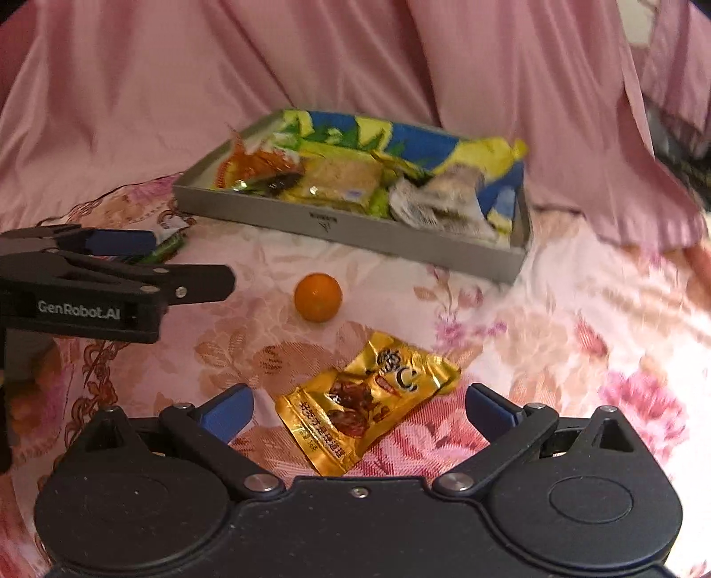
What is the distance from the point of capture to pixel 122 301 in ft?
0.294

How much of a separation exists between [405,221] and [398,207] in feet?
0.040

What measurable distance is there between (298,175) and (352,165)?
0.062 meters

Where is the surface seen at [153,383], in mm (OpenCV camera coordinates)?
(-145, 54, 198)

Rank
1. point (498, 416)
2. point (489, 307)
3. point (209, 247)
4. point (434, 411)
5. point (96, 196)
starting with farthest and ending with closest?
point (96, 196), point (209, 247), point (489, 307), point (434, 411), point (498, 416)

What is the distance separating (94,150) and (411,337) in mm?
583

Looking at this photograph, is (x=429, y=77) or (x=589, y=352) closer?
(x=589, y=352)

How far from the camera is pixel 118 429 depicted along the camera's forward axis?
0.213ft

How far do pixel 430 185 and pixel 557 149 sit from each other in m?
0.267

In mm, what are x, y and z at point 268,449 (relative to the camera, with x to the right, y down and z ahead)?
(-54, 84, 179)

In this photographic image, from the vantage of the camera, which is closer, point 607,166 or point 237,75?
point 607,166

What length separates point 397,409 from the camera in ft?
0.626

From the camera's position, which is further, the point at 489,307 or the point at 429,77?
the point at 429,77

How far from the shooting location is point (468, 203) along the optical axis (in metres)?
0.251

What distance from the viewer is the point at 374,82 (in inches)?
16.28

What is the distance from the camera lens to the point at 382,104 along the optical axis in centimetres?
43.3

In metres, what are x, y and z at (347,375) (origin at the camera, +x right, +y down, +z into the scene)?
(-0.007, 0.043, 0.209)

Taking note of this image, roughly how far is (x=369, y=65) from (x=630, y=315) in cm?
46.5

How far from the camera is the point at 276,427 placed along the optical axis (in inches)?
7.34

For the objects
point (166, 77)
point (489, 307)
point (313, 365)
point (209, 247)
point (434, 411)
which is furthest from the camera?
point (166, 77)

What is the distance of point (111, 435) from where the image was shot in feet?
0.223

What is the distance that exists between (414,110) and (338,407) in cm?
43.7

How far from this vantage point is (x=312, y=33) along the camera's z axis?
0.353 meters
